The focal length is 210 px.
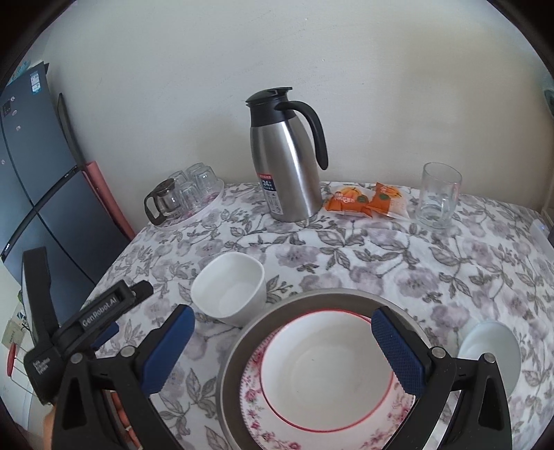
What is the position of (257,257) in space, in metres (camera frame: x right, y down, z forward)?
(-0.044, 0.025, 0.396)

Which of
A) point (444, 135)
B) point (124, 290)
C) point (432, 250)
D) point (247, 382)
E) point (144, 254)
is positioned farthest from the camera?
point (144, 254)

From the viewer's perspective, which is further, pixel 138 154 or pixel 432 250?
pixel 138 154

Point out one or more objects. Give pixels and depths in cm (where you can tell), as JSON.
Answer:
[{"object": "round white bowl", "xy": [492, 346]}, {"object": "square bowl", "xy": [229, 288], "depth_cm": 36.2}, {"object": "metal plate", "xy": [311, 298], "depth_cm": 24.9}, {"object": "metal tray", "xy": [232, 367], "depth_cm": 20.5}, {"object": "rose-patterned plate", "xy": [255, 398], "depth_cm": 18.5}, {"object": "red-rimmed bowl", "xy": [325, 367], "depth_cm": 20.3}]

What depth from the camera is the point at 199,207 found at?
0.586 meters

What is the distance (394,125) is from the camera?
0.394 meters

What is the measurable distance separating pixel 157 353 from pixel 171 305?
0.348 m

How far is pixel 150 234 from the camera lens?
1.953 ft

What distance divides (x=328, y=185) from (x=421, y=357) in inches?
20.44

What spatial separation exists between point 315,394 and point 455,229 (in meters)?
0.390

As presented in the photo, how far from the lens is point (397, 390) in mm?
154

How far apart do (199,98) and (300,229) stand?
0.513m

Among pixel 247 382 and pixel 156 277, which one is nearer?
pixel 247 382

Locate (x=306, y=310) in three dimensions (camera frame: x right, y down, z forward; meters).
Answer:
(0.030, 0.079, 0.242)

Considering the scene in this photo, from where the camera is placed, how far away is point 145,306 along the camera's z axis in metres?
0.378

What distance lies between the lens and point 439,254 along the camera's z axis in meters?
0.287

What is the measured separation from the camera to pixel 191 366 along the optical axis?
0.268 metres

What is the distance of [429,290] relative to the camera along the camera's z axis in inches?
10.27
